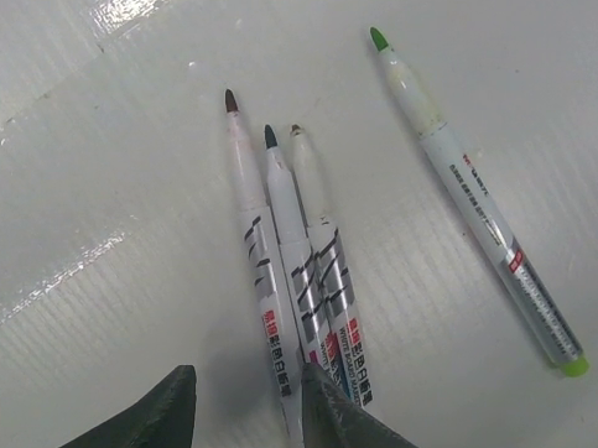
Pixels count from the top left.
* **axial distance tip to the green cap @ (578, 368) (metres):** 0.010
* **jaw tip to the white pen @ (256, 220) distance (metres):** 0.047
* **sideways offset of the green cap @ (578, 368) from fingertips (metres; count right as positive):** 0.114
